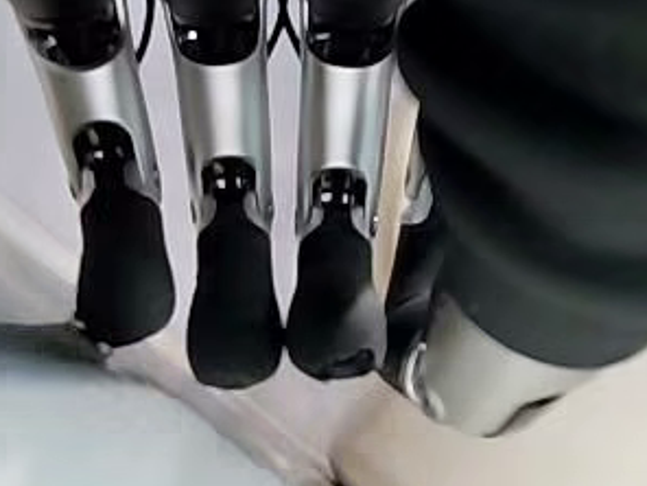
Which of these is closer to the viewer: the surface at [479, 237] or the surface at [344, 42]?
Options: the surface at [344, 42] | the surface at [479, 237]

the surface at [479, 237]

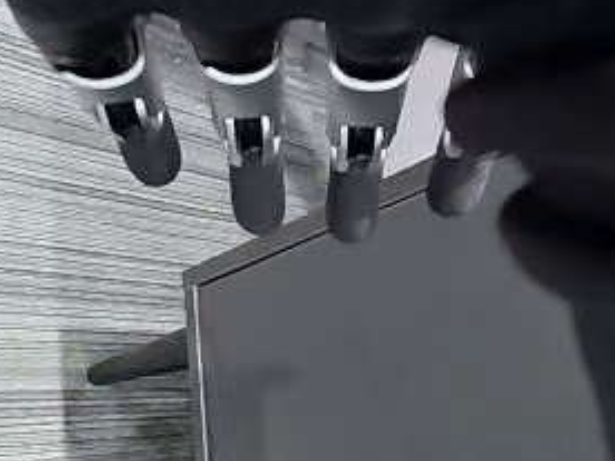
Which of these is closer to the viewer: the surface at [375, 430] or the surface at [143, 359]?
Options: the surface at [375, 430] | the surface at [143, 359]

the surface at [375, 430]

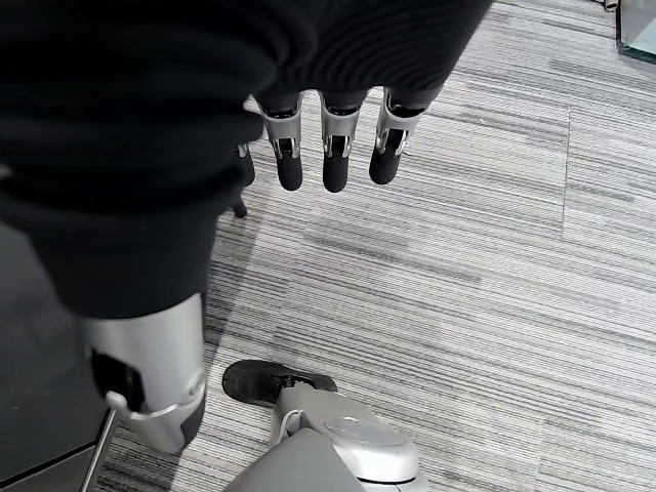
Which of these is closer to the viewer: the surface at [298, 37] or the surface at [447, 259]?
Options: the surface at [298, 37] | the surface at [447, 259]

the surface at [298, 37]

